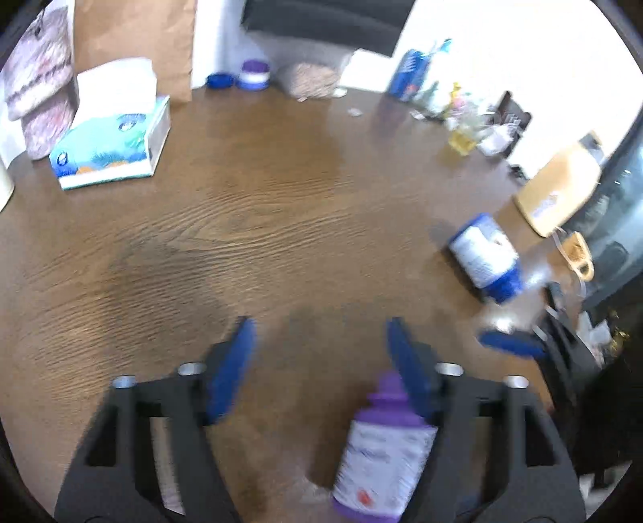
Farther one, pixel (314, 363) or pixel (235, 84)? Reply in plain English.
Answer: The farther one is pixel (235, 84).
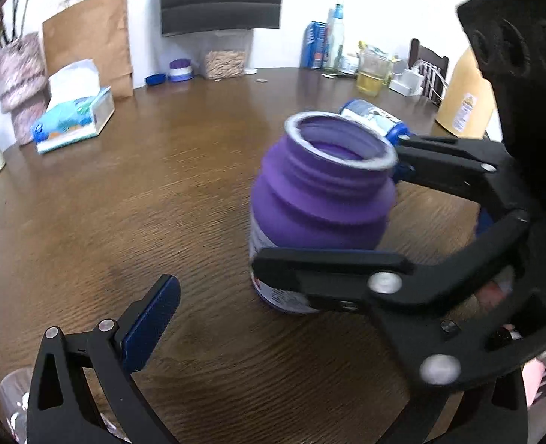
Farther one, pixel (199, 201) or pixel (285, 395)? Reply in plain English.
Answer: The farther one is pixel (199, 201).
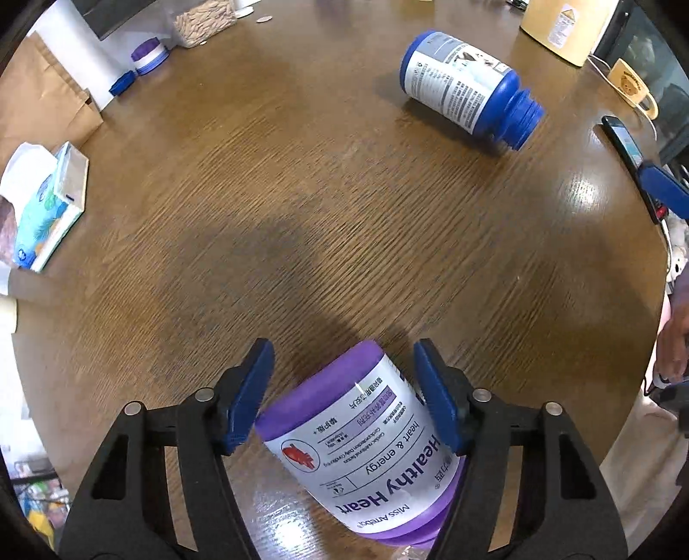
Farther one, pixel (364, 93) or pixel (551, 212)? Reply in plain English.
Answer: The farther one is pixel (364, 93).
